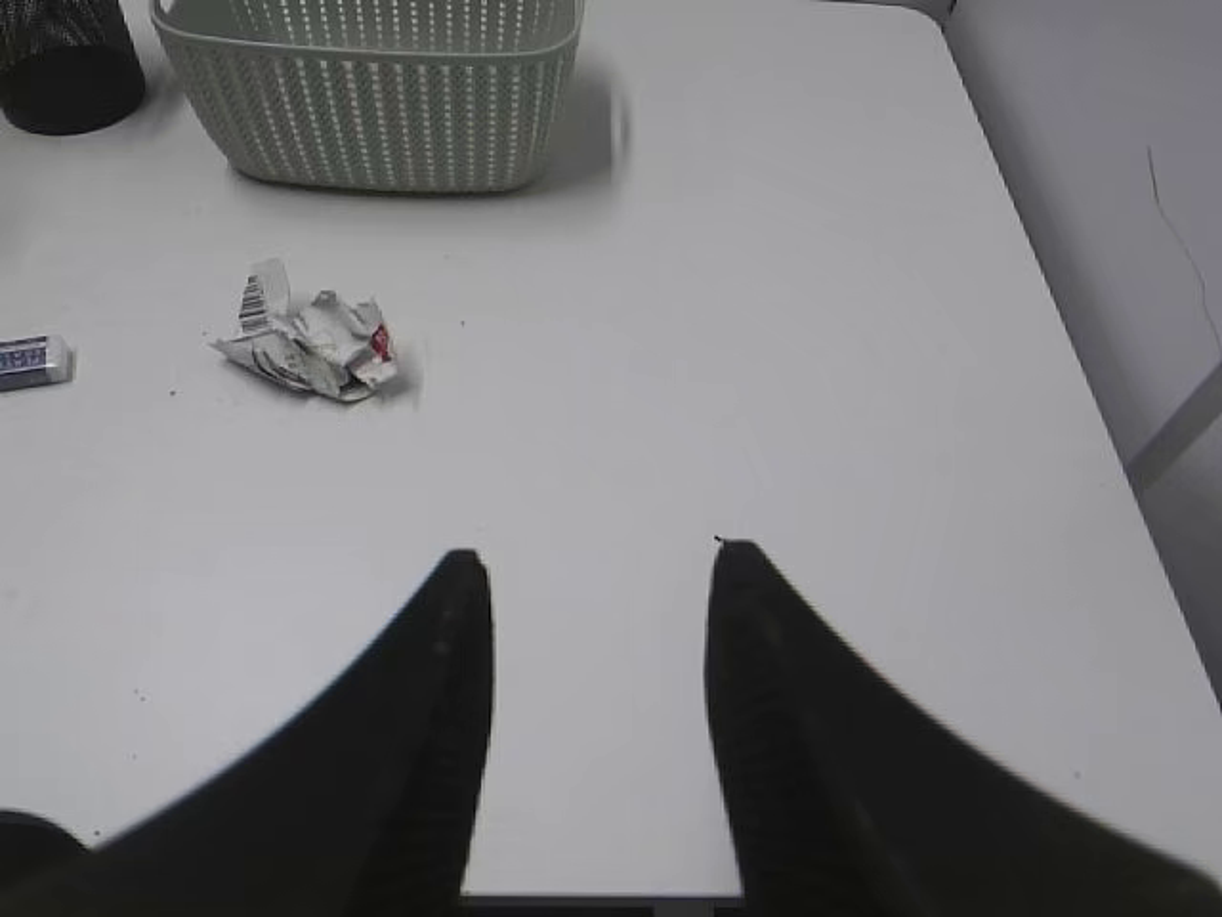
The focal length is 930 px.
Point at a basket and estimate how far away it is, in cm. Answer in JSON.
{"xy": [373, 98], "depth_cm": 44.8}
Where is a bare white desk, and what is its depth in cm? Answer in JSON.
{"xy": [764, 308], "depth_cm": 47.1}
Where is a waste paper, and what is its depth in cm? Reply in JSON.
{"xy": [308, 342], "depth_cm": 40.8}
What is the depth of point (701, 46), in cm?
61.6
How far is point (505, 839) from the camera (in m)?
0.312
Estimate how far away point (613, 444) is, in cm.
41.3
